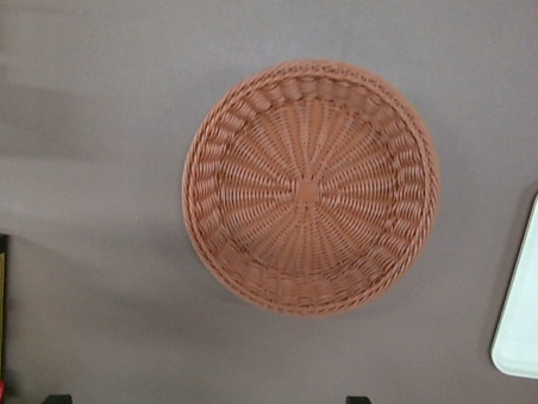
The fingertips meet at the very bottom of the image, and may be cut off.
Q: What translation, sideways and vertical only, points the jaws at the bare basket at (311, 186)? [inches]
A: 3.7 to the right / 2.7 up
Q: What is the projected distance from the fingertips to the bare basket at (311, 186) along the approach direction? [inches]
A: 16.5
